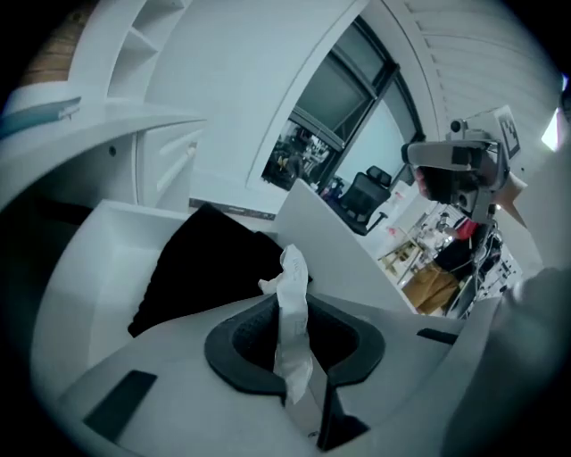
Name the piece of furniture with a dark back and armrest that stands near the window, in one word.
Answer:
Chair
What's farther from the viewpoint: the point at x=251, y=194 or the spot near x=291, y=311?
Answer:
the point at x=251, y=194
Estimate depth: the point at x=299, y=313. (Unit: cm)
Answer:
about 9.2 cm
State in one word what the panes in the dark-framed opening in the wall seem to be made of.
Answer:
Glass
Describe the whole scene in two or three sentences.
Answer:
A wide, fisheye view shows a white indoor space with an open white drawer holding a dark, folded-looking item. In front, a black gripper is around a crumpled white item. In the background are a dark-framed window, an office chair, some mechanical equipment and a cluttered work area.
